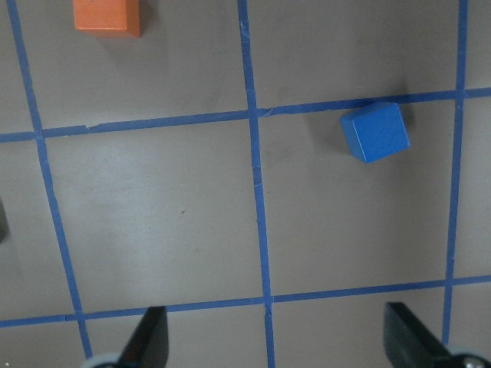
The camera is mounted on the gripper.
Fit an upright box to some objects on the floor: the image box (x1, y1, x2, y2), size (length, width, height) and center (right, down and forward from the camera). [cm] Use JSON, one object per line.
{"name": "blue cube", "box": [341, 102, 410, 163], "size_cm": [5.3, 5.3, 5.4], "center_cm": [13.5, -5.9, 38.9]}

